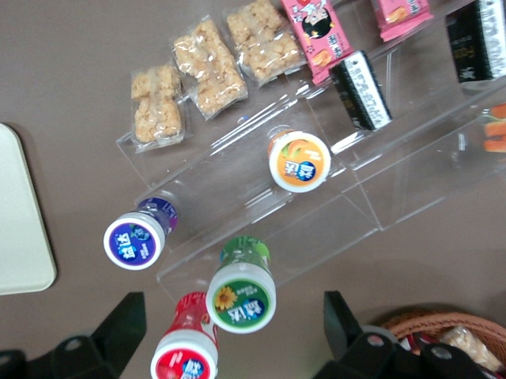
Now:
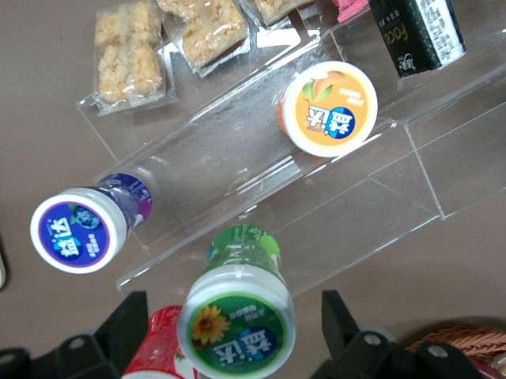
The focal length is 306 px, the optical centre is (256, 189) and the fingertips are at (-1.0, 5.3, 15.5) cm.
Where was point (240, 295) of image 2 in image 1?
[243, 280]
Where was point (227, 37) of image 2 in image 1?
[231, 95]
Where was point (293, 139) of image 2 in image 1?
[276, 181]
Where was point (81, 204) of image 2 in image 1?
[137, 224]
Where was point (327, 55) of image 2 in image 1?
[303, 112]
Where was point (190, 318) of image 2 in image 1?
[214, 294]
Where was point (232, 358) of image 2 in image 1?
[239, 317]
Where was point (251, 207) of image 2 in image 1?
[250, 223]
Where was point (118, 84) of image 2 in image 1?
[150, 130]
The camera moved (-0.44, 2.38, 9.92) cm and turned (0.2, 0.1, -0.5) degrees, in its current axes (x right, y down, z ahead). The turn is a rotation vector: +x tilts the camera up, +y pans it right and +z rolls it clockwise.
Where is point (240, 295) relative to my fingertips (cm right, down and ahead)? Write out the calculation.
Same point in image 1: (243, 280)
Lens distortion: small
With the camera's turn undone = (243, 280) rotated by (-0.2, -0.1, 0.5) degrees = (242, 281)
Shift in y = 281 − 295 = -14 px
Pixels from centre = 281 − 189 = 92 px
Depth = (focal length × move down − pixels from centre × move ahead) / shift = (306 × 2.38 − 92 × 9.92) / (-14) = (728.28 − 912.64) / (-14) = -184.36 / (-14) = 13.2 cm
Right of the camera = (x − centre x) × depth / focal length = (240 − 256) × 13.2 / 306 = -0.7 cm
Down from the camera = (y − centre y) × depth / focal length = (295 − 189) × 13.2 / 306 = 4.6 cm
From the fingertips = (right, down, depth) − fingertips = (-0.7, 4.6, 13.2) − (-1.0, 5.3, 15.5) = (0.3, -0.7, -2.3) cm
Between the fingers? maybe
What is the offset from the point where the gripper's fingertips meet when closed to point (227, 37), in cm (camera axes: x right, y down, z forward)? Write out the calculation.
Same point in image 1: (231, 95)
Lens distortion: small
With the camera's turn undone = (231, 95) rotated by (-0.2, -0.1, 0.5) degrees = (231, 96)
Shift in y = 96 − 37 = 59 px
Pixels from centre = 96 − 189 = -93 px
Depth = (focal length × move down − pixels from centre × move ahead) / shift = (306 × 2.38 − (-93) × 9.92) / 59 = (728.28 − (-922.56)) / 59 = 1650.84 / 59 = 28.0 cm
Right of the camera ≈ -2.7 cm
Down from the camera ≈ -14.1 cm
From the fingertips = (right, down, depth) − fingertips = (-2.7, -14.1, 28.0) − (-1.0, 5.3, 15.5) = (-1.7, -19.4, 12.5) cm
Between the fingers? no
